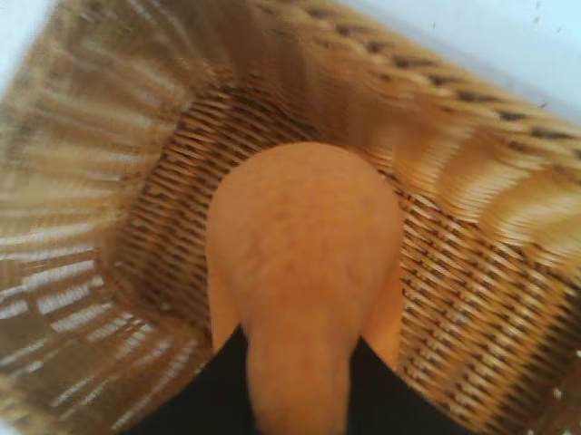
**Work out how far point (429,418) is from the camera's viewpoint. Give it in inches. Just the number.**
2.7

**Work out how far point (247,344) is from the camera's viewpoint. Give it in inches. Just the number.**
3.6

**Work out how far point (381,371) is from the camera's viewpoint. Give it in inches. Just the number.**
3.3

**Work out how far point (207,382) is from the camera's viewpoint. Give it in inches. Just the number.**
3.1

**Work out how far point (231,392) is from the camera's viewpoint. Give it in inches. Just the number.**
2.9

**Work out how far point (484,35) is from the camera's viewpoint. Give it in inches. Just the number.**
7.2

